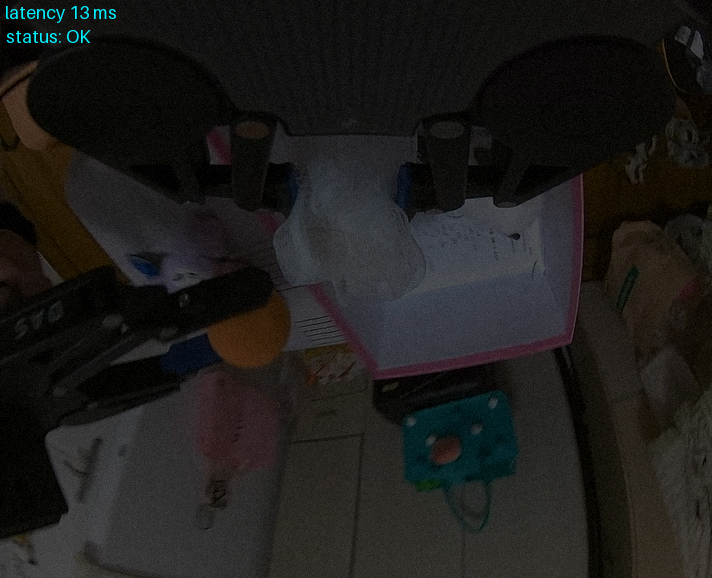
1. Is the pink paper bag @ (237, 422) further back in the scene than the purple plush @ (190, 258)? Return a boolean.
true
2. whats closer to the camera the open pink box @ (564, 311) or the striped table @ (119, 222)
open pink box
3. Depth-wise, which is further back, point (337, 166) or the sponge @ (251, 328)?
sponge @ (251, 328)
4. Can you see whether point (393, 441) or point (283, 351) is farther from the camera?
point (283, 351)
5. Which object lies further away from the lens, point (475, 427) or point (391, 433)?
point (391, 433)
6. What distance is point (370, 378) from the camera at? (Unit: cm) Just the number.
130.1
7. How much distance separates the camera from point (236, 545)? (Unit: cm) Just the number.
86.6
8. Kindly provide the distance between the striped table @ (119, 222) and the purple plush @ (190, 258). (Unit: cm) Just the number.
13.8
